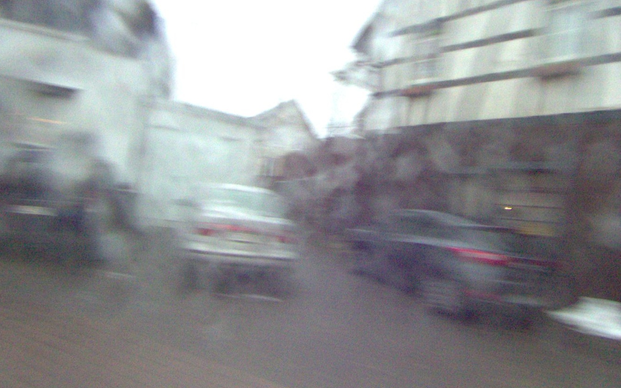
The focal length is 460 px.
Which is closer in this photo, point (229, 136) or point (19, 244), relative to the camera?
point (19, 244)

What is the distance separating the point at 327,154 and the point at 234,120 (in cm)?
309

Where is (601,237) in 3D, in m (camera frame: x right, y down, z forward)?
(4.72, 0.68, 7.30)

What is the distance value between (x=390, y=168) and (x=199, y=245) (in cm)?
608

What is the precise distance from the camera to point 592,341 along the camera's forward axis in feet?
21.2

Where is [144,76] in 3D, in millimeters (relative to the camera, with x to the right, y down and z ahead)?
(-4116, -2798, 11866)

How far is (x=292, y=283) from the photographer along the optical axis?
21.8 ft

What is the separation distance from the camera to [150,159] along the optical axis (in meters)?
12.0

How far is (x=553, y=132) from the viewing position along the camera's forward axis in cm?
820

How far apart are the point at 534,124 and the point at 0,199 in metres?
8.77

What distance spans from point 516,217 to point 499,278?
133 inches

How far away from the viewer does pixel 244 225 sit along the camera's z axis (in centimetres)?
655

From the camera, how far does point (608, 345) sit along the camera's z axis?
642 cm

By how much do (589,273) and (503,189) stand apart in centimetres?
226

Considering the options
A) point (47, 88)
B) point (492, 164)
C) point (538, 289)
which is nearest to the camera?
point (538, 289)

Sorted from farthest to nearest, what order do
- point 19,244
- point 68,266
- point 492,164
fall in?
point 492,164 → point 68,266 → point 19,244

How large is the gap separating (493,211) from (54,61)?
10.5 m

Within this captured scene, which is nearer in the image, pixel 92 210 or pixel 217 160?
pixel 92 210

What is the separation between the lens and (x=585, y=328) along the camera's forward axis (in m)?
6.90

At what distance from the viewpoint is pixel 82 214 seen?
276 inches

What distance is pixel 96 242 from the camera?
23.2 feet

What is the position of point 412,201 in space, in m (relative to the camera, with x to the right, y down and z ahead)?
(2.37, 0.16, 10.64)

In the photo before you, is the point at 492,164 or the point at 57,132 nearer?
the point at 492,164
